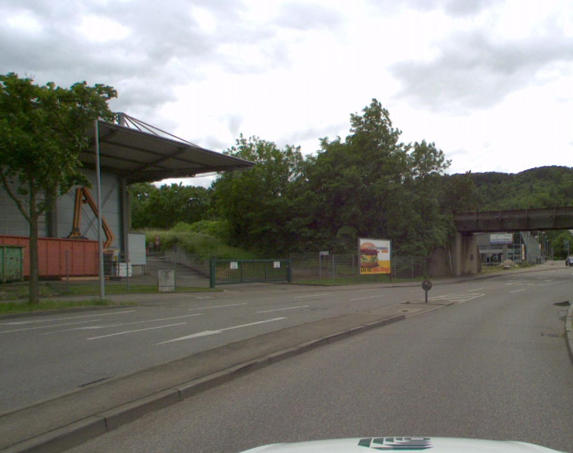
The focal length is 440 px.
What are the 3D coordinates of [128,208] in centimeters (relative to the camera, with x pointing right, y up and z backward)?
(-1334, 135, -4416)

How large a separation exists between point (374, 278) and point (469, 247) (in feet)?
45.6

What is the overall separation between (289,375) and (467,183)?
158ft

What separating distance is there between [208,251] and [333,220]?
1250cm

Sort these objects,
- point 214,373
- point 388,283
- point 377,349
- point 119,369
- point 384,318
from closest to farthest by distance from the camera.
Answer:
1. point 214,373
2. point 119,369
3. point 377,349
4. point 384,318
5. point 388,283

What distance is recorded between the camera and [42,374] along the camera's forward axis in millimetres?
7197

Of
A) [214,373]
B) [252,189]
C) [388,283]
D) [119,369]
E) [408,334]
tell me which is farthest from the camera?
[252,189]

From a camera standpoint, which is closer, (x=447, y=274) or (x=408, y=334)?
(x=408, y=334)

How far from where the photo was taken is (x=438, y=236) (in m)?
38.8

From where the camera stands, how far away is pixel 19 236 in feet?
109

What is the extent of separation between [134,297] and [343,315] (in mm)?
13283

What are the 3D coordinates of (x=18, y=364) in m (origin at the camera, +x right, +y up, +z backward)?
(-4.10, -2.22, -8.01)

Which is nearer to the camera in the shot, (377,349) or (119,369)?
(119,369)

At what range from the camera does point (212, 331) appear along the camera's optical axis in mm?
10969

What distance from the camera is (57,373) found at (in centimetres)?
724

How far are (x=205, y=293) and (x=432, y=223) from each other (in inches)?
939

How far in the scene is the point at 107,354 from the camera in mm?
8750

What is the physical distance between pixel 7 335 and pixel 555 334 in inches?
495

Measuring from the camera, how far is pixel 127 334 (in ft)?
35.9

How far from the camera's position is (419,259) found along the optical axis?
3763cm

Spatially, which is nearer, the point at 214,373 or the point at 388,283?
the point at 214,373

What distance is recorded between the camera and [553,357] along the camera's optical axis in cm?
653

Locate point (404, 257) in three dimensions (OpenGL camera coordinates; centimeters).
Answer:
(1071, -262, -3814)
